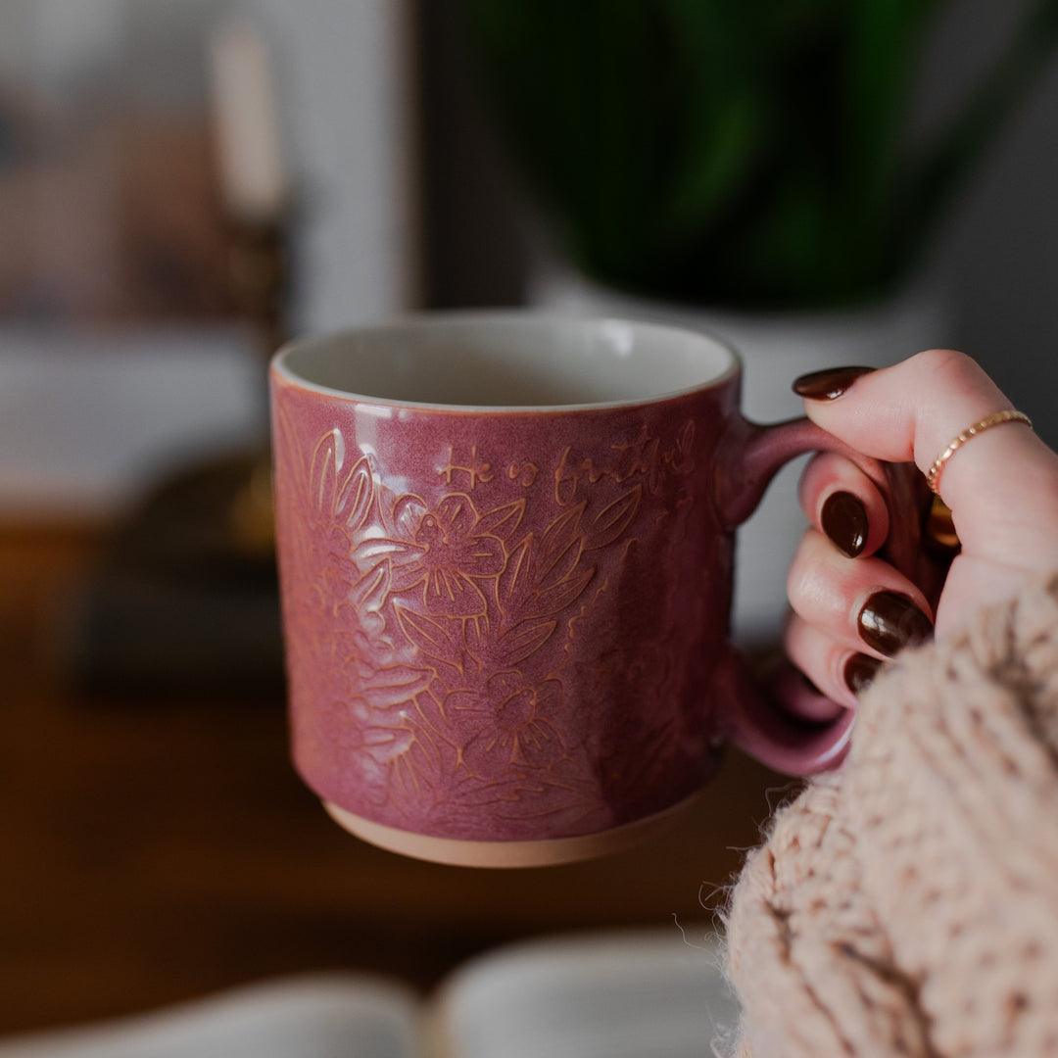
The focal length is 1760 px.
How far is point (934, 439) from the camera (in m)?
0.287
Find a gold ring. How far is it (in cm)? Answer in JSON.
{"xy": [967, 436], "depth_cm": 28.3}
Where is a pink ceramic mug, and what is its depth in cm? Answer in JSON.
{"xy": [520, 578], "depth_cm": 29.6}
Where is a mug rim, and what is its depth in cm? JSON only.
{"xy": [502, 321], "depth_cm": 35.9}
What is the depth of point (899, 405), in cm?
29.4
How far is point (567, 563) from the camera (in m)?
0.297
